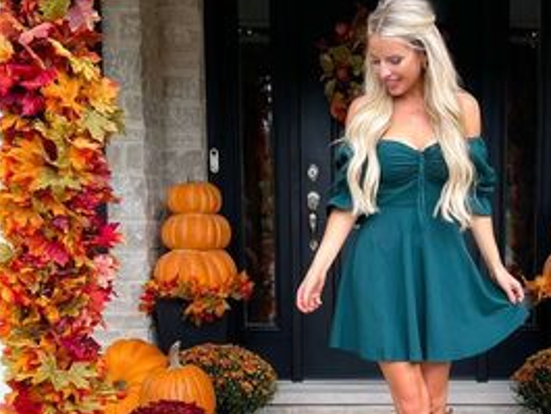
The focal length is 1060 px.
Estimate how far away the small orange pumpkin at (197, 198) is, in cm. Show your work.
Endpoints: (165, 198), (221, 198)
Actual span ≈ 32.6 cm
Span in the image = 221 - 165 = 56 px
Distance = focal length * actual span / span in the image = 1060 * 32.6 / 56 = 617.1 cm
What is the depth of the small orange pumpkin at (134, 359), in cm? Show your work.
Endpoints: (102, 362), (166, 362)
Actual span ≈ 35.7 cm
Span in the image = 166 - 102 = 64 px
Distance = focal length * actual span / span in the image = 1060 * 35.7 / 64 = 591.3 cm
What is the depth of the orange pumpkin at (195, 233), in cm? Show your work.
Endpoints: (159, 231), (231, 232)
Actual span ≈ 41.4 cm
Span in the image = sqrt((231 - 159)^2 + (232 - 231)^2) = 72 px
Distance = focal length * actual span / span in the image = 1060 * 41.4 / 72 = 609.5 cm
